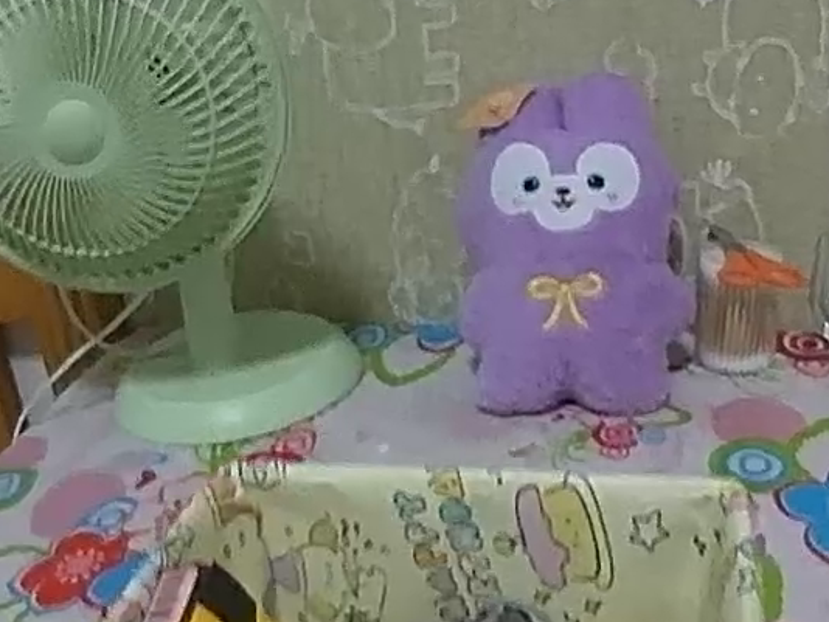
Which is the closer of the two, the green desk fan or the purple plush rabbit?
the green desk fan
Please work out how wide the purple plush rabbit is. A rough figure will do.
about 123 mm
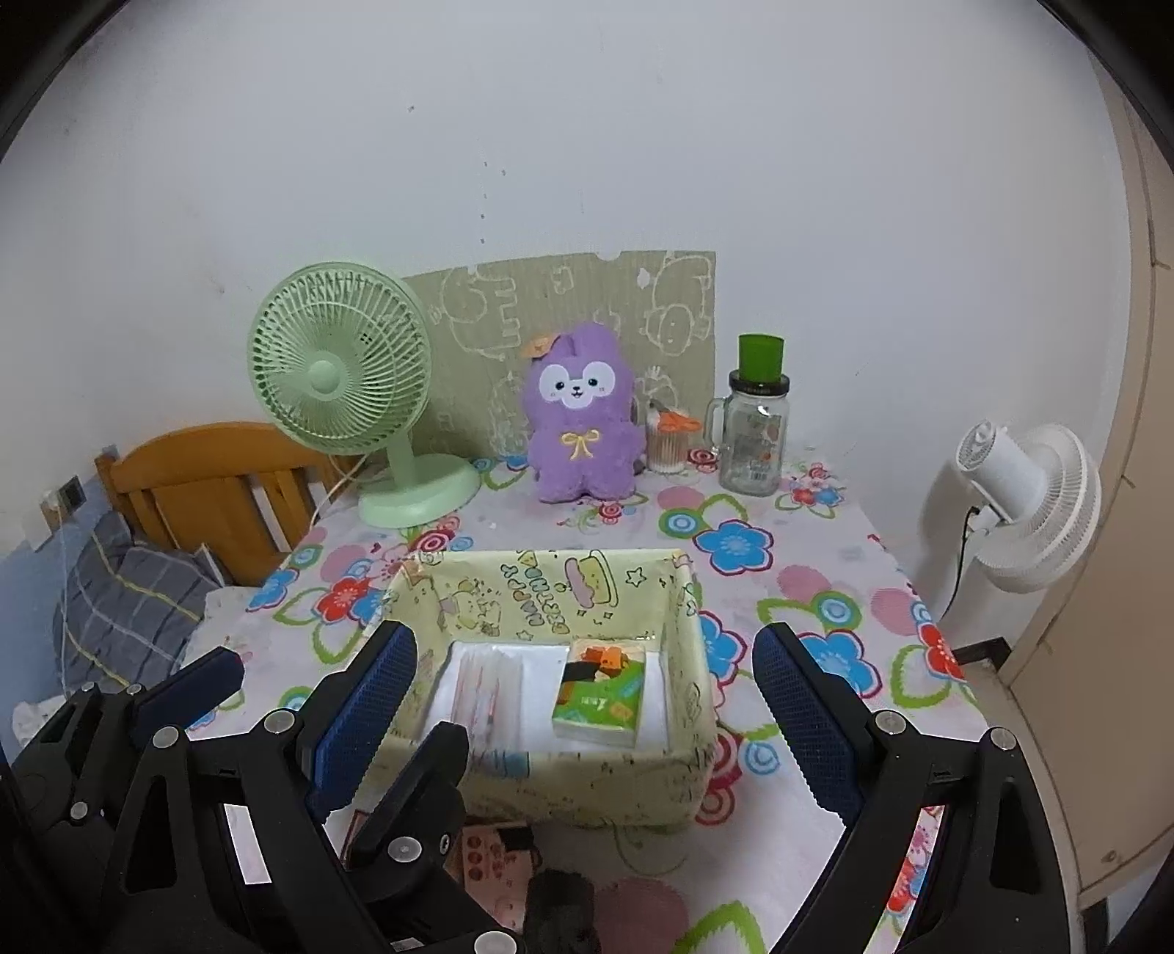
Which is the closer of the two, the green lid or the green desk fan?
the green desk fan
Please work out how wide the purple plush toy is. A rough figure will do.
about 122 mm
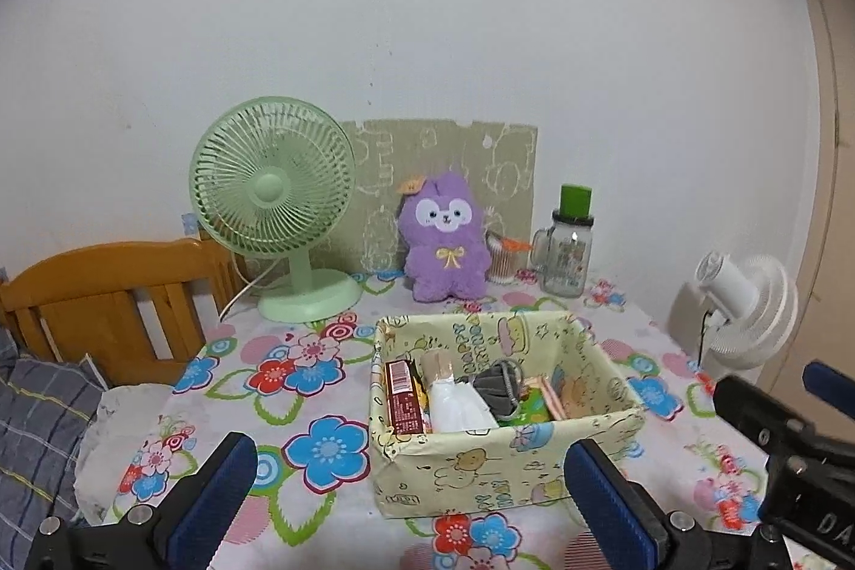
Which is the closer of the two, the purple plush toy or the green fan?
the green fan
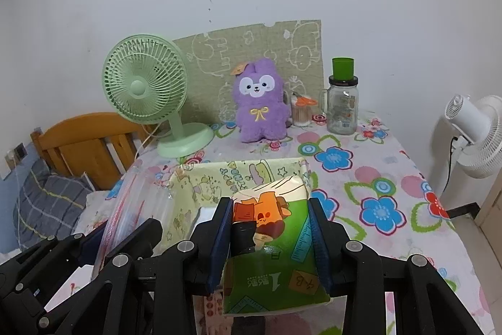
Which is the closer of the two, the purple plush toy or the green desk fan?
the green desk fan
